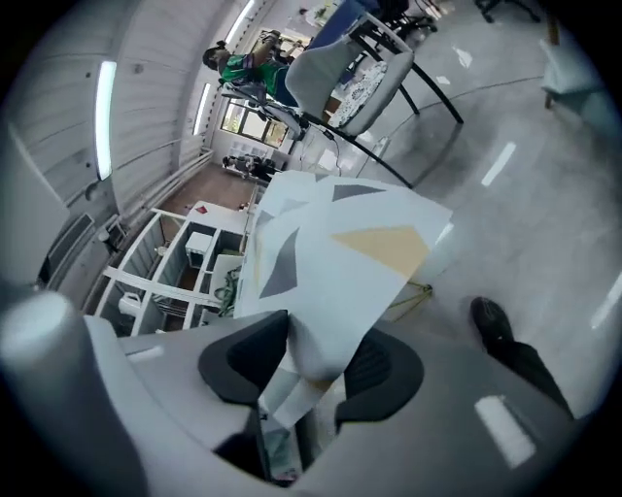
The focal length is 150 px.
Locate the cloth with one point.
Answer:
[339, 252]

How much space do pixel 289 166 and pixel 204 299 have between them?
415.7 cm

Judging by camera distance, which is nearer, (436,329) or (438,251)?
(436,329)

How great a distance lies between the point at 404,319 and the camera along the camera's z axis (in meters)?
0.545

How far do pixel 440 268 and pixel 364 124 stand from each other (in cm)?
63.4

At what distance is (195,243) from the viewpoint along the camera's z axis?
145.0 centimetres

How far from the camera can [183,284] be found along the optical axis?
5.073 feet

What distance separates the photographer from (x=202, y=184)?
3.150 meters

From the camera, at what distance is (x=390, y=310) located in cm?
62.4

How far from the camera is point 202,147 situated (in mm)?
3635

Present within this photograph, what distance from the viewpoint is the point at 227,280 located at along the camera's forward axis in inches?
46.89

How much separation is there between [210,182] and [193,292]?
11.503 feet

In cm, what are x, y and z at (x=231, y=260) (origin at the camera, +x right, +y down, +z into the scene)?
(-73.9, 16.6, 128.2)

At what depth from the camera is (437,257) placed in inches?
19.50

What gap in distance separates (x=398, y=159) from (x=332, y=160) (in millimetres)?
985

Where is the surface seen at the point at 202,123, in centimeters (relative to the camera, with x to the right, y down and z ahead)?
(-306.4, -341.2, 289.8)

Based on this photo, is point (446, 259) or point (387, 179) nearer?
point (446, 259)

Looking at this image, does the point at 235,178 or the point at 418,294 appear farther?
the point at 235,178
